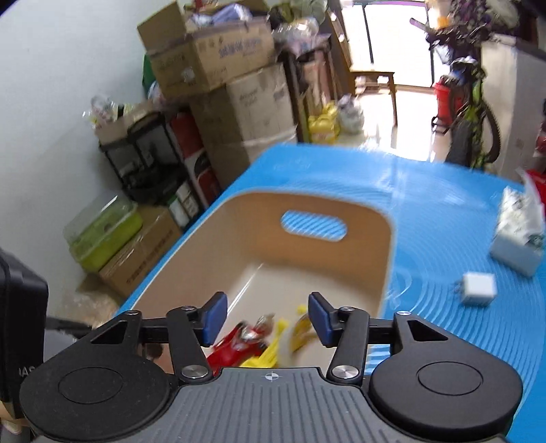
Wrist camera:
From the lens, pixel (116, 296) is about 90.6 cm away.
From the lens, pixel (277, 365) is about 23.2 cm away.
From the lens, pixel (257, 244) is about 35.1 cm away.
